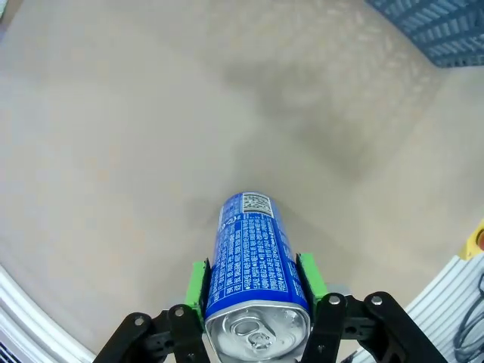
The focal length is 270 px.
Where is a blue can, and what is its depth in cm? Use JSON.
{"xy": [253, 253], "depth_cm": 13.9}
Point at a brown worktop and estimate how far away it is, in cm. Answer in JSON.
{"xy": [114, 151], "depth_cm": 23.2}
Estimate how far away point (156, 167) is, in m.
0.234
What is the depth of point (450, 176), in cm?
22.5
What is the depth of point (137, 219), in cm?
24.8
